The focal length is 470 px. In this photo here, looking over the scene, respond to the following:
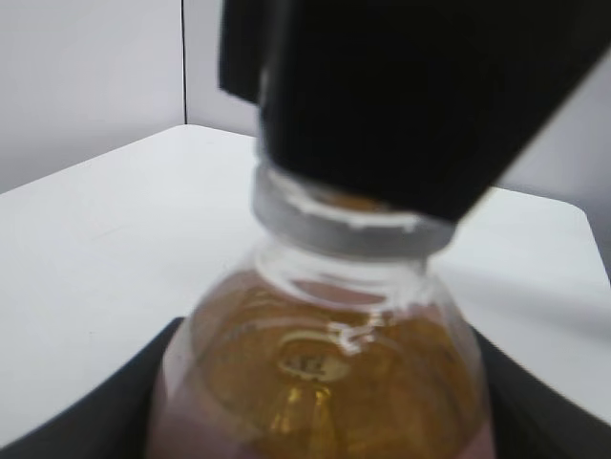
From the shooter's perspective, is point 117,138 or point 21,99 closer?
point 21,99

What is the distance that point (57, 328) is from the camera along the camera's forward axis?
0.988ft

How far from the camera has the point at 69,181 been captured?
49.8cm

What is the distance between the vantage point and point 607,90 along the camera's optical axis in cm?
54.2

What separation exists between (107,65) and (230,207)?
28.4cm

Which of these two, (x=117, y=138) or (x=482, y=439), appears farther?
(x=117, y=138)

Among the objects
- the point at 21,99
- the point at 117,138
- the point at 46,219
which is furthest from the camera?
the point at 117,138

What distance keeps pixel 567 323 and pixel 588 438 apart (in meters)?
0.334

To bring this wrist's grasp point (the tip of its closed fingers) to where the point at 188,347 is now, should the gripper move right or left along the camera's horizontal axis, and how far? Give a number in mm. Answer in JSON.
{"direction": "left", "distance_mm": 30}

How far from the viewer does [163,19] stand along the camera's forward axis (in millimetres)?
663

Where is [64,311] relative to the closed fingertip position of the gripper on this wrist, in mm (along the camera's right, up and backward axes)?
(-164, -30, -197)

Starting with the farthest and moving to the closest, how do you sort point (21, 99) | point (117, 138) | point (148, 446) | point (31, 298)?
point (117, 138) > point (21, 99) > point (31, 298) > point (148, 446)

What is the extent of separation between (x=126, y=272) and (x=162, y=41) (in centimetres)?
42.8

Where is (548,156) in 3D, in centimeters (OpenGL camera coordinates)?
(30.5, 7.2, -59.4)

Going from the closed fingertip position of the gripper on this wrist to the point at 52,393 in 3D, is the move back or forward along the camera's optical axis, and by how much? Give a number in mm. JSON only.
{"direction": "forward", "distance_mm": 134}

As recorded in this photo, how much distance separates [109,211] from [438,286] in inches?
12.12

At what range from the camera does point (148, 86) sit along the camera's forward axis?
0.678m

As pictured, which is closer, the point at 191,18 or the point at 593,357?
the point at 593,357

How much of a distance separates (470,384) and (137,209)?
0.413m

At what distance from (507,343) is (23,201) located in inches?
17.17

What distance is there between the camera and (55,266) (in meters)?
0.361

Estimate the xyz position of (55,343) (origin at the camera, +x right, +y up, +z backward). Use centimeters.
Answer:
(-15.2, -7.9, -28.9)

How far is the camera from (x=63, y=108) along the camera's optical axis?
571 mm

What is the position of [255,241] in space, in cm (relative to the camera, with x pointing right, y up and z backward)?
(-4.5, -2.5, -42.6)

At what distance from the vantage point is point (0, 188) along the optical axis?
527 mm

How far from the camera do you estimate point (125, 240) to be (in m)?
0.406

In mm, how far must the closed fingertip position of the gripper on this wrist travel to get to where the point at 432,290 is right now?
282
